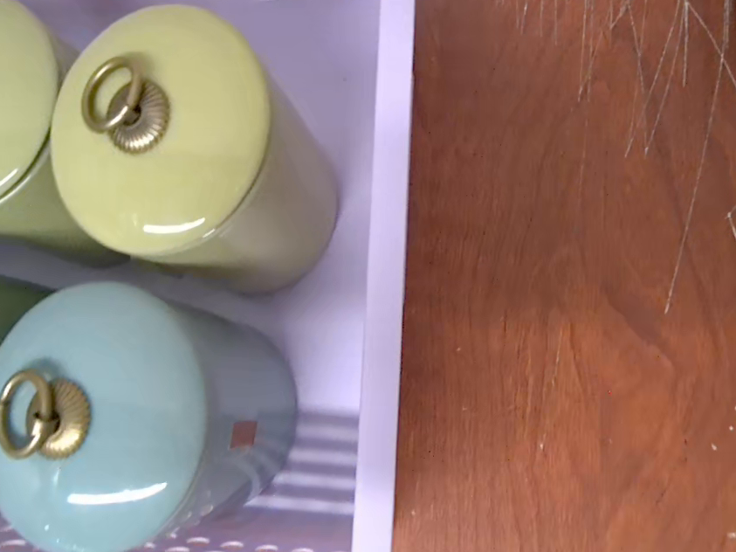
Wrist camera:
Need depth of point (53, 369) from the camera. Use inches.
7.0 in.
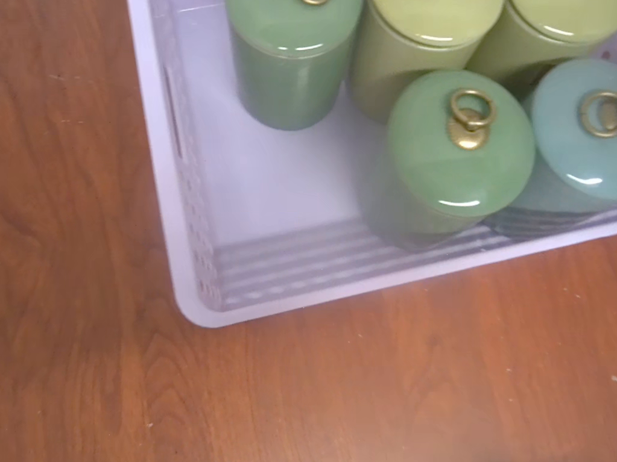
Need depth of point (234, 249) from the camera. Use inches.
11.2 in.
